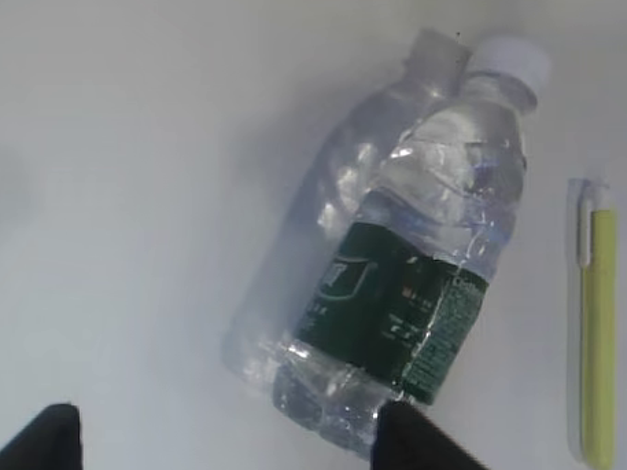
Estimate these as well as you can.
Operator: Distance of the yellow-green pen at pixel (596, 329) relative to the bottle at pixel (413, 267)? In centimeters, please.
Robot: roughly 11.6 centimeters
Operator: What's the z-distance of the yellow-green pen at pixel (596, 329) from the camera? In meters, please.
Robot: roughly 0.307 meters
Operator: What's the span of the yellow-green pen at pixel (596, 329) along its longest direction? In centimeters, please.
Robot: roughly 13.3 centimeters
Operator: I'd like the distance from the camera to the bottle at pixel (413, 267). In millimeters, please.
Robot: roughly 252 millimeters
